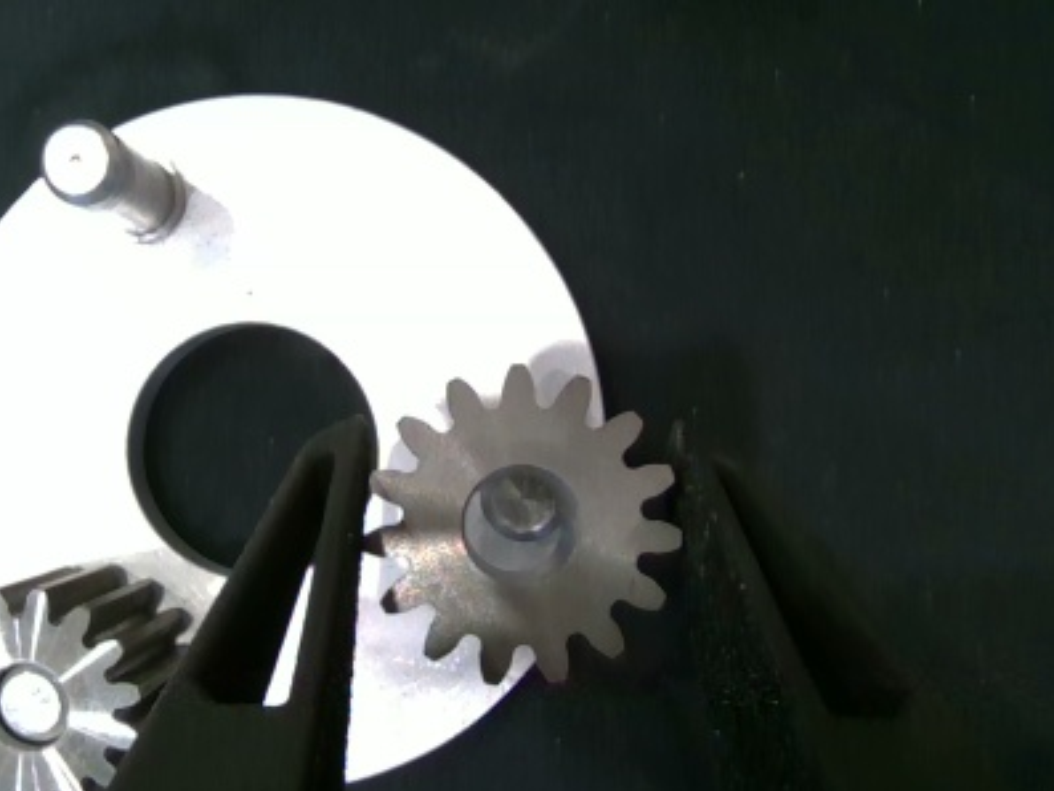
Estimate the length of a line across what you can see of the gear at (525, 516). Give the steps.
True size ≈ 4.2 cm
Edges: (507, 376), (546, 676)
Size in the image = √((546 - 507)² + (676 - 376)²) = 303 px
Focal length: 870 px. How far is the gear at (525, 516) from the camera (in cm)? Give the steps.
Depth = focal length · true size / size in the image = 870 · 4.2 / 303 = 12.1 cm
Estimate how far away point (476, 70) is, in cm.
16.7
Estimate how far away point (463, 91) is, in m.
0.167
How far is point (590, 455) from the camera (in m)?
0.120
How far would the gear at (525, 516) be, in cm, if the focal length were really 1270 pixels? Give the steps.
Depth = focal length · true size / size in the image = 1270 · 4.2 / 303 = 17.6 cm
